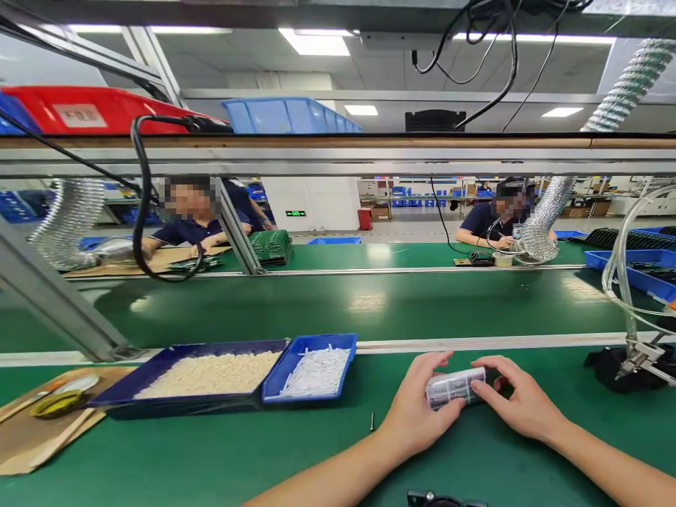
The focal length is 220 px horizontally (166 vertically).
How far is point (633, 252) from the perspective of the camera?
49.3cm

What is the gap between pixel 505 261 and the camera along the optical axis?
735mm

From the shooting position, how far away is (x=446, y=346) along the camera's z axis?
1.407 feet

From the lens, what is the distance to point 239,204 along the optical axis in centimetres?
221.9

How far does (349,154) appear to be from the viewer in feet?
1.060

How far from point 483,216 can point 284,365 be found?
1.214m

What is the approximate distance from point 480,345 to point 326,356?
317 millimetres

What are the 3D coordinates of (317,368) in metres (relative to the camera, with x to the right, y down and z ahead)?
(-0.033, 0.287, 0.460)

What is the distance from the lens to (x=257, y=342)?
53.8 cm

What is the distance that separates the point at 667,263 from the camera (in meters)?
0.468

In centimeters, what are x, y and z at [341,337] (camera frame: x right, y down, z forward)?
(0.9, 22.7, 48.0)

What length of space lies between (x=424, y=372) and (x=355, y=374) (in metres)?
0.194

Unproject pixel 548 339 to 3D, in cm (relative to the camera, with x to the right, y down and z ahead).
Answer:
(42.9, 24.7, 34.3)

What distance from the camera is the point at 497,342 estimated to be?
38.8cm

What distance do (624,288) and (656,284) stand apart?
53.9cm

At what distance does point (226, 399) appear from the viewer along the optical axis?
1.374 feet
